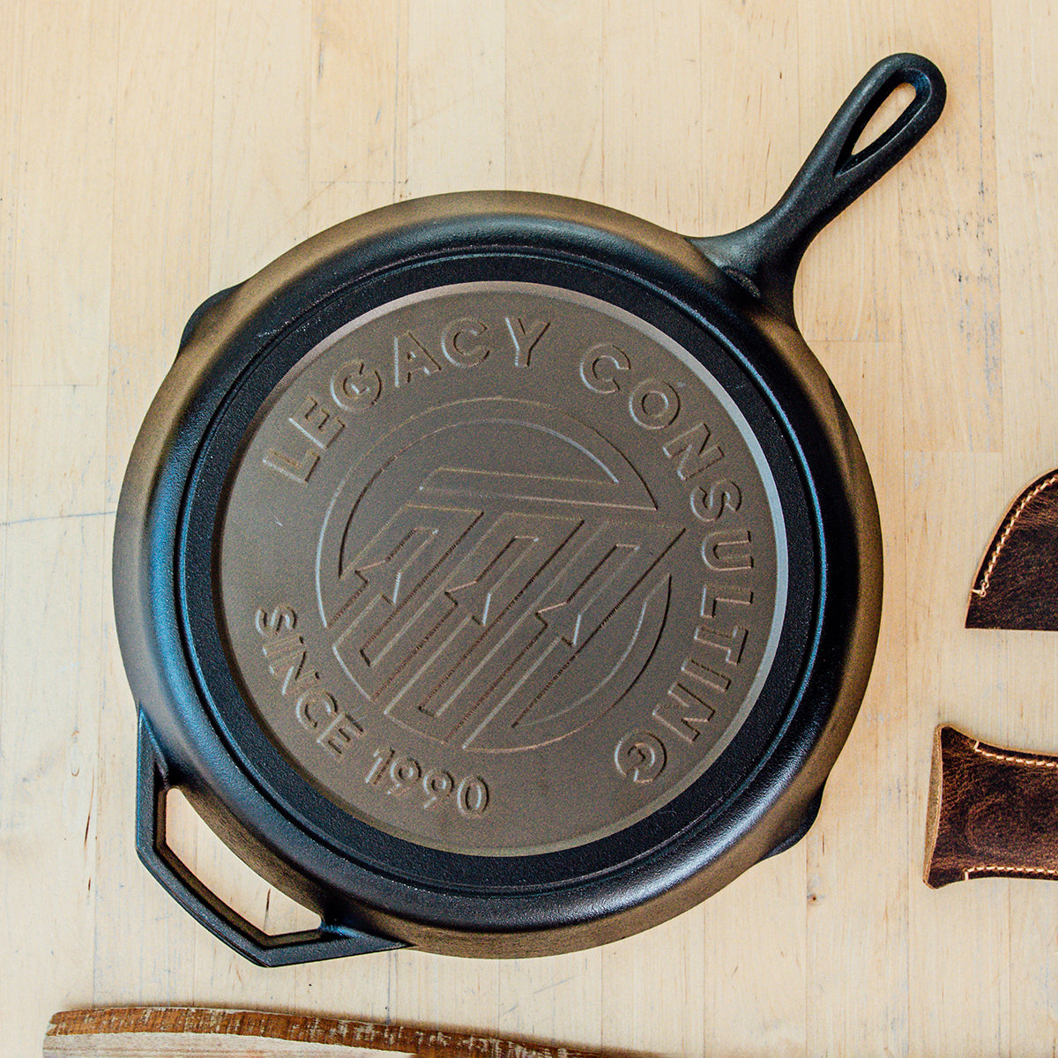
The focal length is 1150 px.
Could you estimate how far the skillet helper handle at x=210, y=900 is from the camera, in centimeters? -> Somewhere near 45.5 cm.
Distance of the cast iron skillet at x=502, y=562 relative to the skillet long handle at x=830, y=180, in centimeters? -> Around 20.6 cm.
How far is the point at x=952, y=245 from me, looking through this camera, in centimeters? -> Close to 53.8 cm.
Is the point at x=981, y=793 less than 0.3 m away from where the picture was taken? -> no
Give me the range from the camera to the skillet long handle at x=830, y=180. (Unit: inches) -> Depth: 18.5 in.
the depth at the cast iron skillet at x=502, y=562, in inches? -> Maybe 18.1 in.
